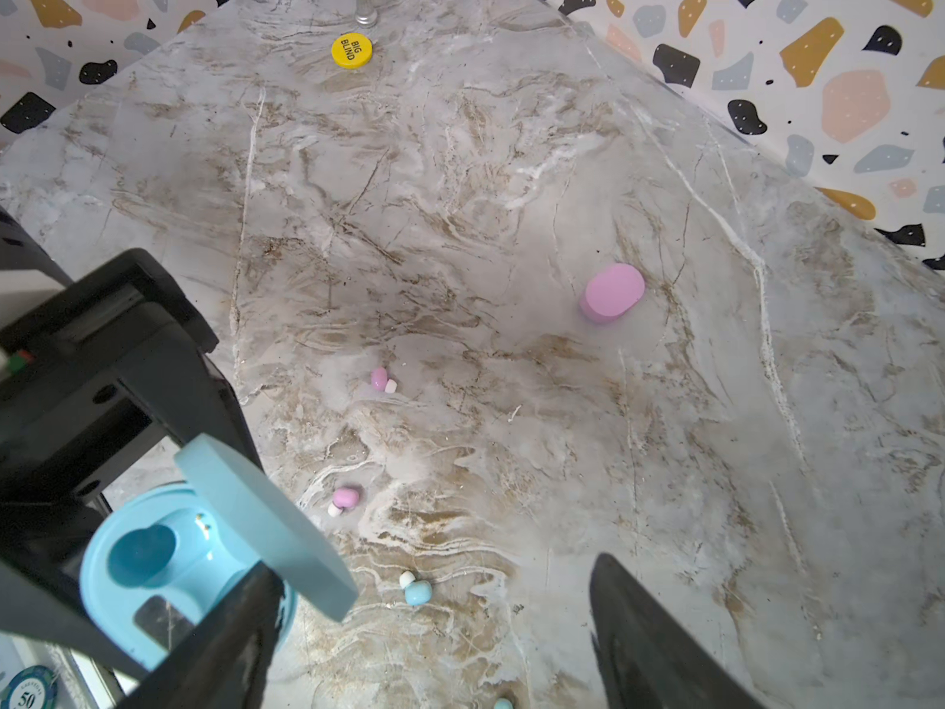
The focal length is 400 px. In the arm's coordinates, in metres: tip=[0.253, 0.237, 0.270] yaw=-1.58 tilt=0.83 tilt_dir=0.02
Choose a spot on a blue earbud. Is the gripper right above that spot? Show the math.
Blue earbud: pixel (417, 592)
Going straight down, the gripper lands at: (442, 529)
Error right in the image ≈ -0.020 m
Error up in the image ≈ -0.042 m
Image right, in the arm's axes = (cos(yaw), sin(yaw)) = (cos(-1.58), sin(-1.58)) = (-0.009, -1.000)
Image up, in the arm's axes = (-sin(yaw), cos(yaw)) = (1.000, -0.009)
Move = error right × image right + error up × image up = -0.020 × (-0.009, -1.000) + (-0.042) × (1.000, -0.009) = (-0.042, 0.020) m
New position = tip + move = (0.253, 0.237) + (-0.042, 0.020) = (0.211, 0.257) m
Distance to move = √((-0.042)² + 0.020²) = 0.047 m
Lined up (within 0.02 m)? 0.047 ≥ 0.02, so no
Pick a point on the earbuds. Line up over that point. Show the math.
Earbuds: pixel (345, 498)
Going straight down, the gripper lands at: (442, 529)
Error right in the image ≈ -0.080 m
Error up in the image ≈ 0.023 m
Image right, in the arm's axes = (cos(yaw), sin(yaw)) = (cos(-1.58), sin(-1.58)) = (-0.009, -1.000)
Image up, in the arm's axes = (-sin(yaw), cos(yaw)) = (1.000, -0.009)
Move = error right × image right + error up × image up = -0.080 × (-0.009, -1.000) + 0.023 × (1.000, -0.009) = (0.024, 0.080) m
New position = tip + move = (0.253, 0.237) + (0.024, 0.080) = (0.277, 0.317) m
Distance to move = √(0.024² + 0.080²) = 0.084 m
Lined up before the move (within 0.02 m)? 0.084 ≥ 0.02, so no
